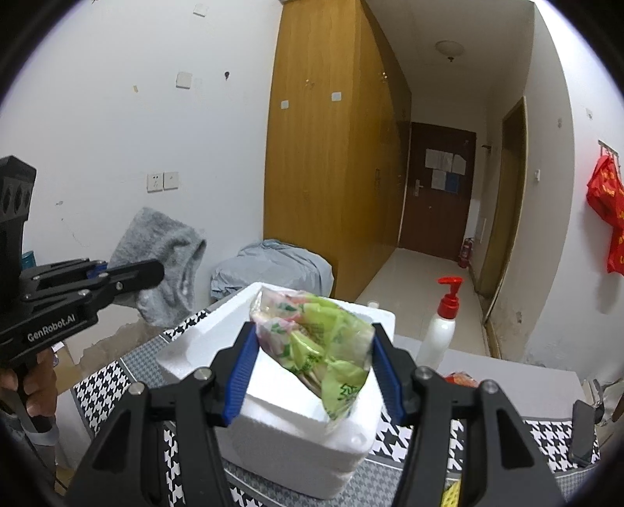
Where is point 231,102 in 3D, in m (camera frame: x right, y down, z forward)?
(-0.456, -0.921, 1.069)

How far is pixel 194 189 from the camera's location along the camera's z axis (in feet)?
3.52

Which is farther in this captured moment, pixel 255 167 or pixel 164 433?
pixel 255 167

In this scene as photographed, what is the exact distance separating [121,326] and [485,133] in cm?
438.2

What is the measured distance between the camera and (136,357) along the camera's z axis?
327 millimetres

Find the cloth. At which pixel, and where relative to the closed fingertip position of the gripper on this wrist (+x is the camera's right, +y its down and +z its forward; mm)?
[164,254], offset (-109, -45, 21)

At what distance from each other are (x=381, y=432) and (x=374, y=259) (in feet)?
7.24

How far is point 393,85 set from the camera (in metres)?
1.78

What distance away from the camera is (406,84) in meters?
2.36

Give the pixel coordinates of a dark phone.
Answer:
(581, 431)

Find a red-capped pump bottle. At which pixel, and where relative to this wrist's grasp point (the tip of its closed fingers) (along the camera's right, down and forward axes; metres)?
[445, 324], offset (0.165, 0.037, 0.131)

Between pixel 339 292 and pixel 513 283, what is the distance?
133.2 cm

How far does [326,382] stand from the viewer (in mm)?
96

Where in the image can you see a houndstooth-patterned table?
(101, 390)

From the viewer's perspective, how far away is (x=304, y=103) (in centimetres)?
121.5

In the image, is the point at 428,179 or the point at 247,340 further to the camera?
the point at 428,179

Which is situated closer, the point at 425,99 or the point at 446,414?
the point at 446,414

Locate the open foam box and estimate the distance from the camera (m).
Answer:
[203, 343], 0.193 m

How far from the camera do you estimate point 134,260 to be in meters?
0.14

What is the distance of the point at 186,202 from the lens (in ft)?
3.45

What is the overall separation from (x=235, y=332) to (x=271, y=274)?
1016mm

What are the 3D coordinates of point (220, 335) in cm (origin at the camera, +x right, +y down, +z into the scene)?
(-9.0, 6.9, 21.5)
